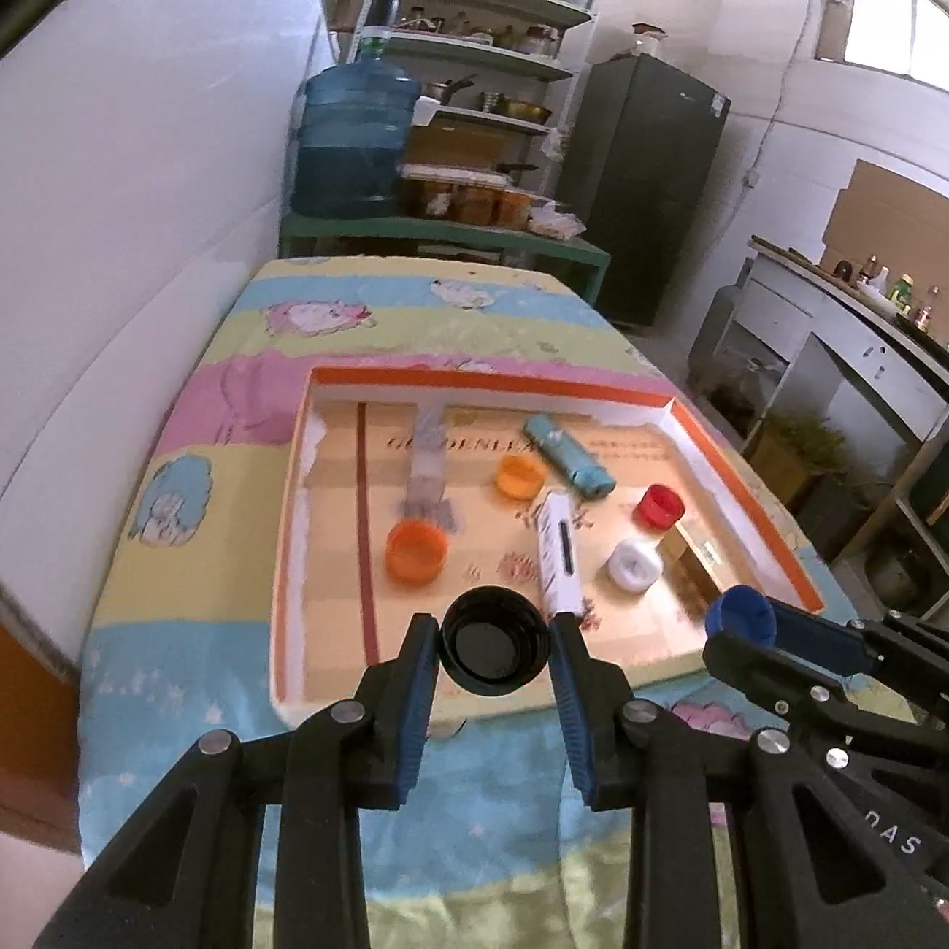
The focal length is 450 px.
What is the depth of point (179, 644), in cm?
15.8
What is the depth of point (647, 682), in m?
0.193
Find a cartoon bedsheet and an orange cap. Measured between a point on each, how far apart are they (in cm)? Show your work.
Cartoon bedsheet: at (515, 864), depth ≈ 13.2 cm
Orange cap: at (417, 545), depth ≈ 21.8 cm
Difference in the image plane ≈ 12.6 cm
Depth difference = 21.8 - 13.2 = 8.6 cm
Straight-line distance = sqrt(difference in the image plane^2 + depth difference^2) = sqrt(12.6^2 + 8.6^2) = 15.3 cm
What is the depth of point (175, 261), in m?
0.260
